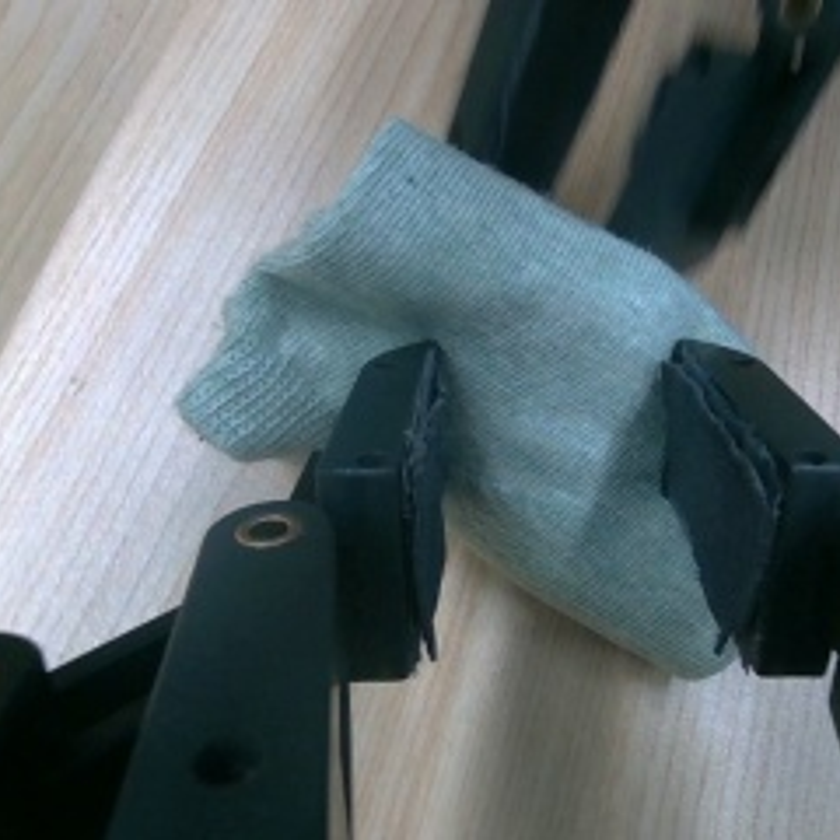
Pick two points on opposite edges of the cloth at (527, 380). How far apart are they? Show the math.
Physical size ≈ 4.2 cm
Endpoints: (456, 526), (602, 231)
Size in the image = √((602 − 456)² + (526 − 231)²) = 329 px
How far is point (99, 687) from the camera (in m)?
0.067
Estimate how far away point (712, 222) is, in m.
0.111
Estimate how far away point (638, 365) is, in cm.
9.3
